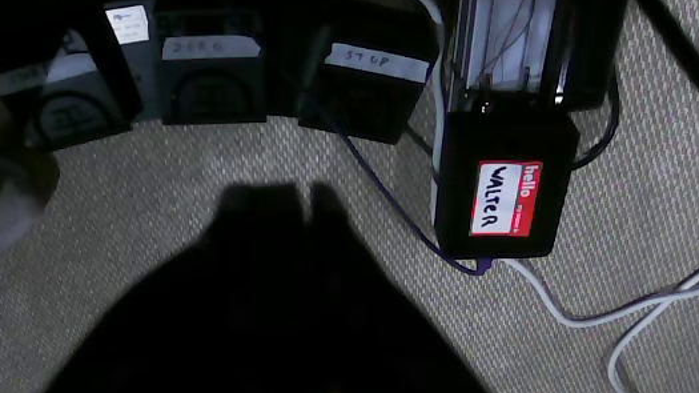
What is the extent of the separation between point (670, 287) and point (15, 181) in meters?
0.671

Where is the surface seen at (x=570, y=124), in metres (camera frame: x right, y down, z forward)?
(0.170, -0.055, 0.593)

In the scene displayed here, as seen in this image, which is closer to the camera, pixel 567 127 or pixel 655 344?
pixel 567 127

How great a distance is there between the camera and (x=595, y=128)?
696 millimetres

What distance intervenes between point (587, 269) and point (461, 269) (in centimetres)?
14.0

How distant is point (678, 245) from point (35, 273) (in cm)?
66.8

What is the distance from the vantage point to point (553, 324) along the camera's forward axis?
83.0cm

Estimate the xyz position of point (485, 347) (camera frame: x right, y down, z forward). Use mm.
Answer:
(153, 174, 848)

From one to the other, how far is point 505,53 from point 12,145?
435mm

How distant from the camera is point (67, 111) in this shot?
1.932 feet

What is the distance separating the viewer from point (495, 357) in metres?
0.859

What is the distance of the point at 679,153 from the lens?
0.714 m

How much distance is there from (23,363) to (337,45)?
0.540 metres

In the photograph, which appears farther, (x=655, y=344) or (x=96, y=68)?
(x=655, y=344)

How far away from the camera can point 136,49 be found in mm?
584

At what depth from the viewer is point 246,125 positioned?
25.91 inches

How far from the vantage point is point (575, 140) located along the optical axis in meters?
0.597

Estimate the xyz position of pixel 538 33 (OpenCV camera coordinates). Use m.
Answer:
(0.137, -0.119, 0.562)

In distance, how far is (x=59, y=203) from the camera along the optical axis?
2.271 feet

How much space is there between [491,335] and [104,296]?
435 millimetres
